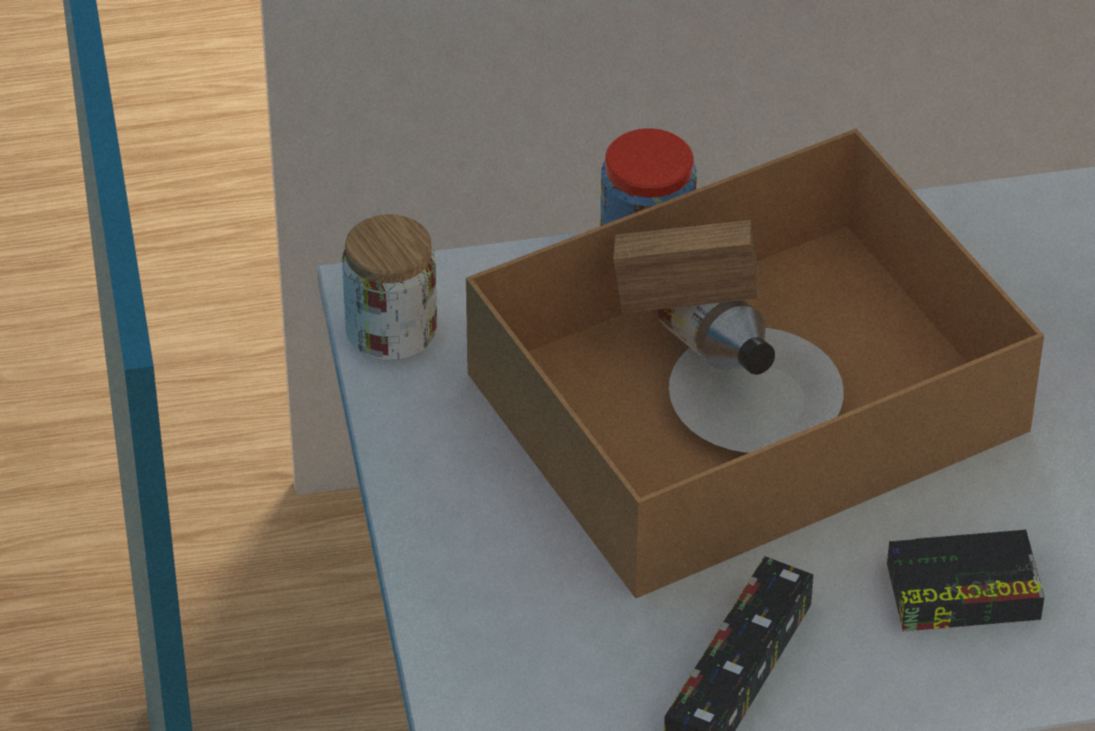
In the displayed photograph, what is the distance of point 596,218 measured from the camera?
378.2 centimetres

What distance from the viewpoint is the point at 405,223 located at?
10.659 feet

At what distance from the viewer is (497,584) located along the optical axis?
3.10m

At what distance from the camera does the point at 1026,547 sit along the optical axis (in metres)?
3.09

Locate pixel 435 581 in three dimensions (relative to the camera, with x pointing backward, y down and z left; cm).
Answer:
(-310.5, 18.2, 9.5)

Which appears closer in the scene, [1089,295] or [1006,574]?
[1006,574]

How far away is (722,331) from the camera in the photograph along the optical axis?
3190 millimetres

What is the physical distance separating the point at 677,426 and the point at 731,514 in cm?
16.5

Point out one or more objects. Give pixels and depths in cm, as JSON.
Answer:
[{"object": "plate", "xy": [759, 399], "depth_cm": 324.5}, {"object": "bottle", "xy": [722, 334], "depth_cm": 319.0}]

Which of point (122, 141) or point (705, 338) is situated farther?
point (122, 141)

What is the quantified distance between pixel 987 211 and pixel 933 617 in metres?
0.52

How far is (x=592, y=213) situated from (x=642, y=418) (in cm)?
58.1

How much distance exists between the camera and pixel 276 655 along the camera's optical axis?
3.84 m

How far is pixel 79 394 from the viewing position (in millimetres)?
4101

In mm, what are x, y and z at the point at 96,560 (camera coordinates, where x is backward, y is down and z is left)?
(-3930, 208, 482)

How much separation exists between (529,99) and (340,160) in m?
0.20

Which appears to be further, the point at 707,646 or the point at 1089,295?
the point at 1089,295

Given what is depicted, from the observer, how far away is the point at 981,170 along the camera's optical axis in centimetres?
383.7
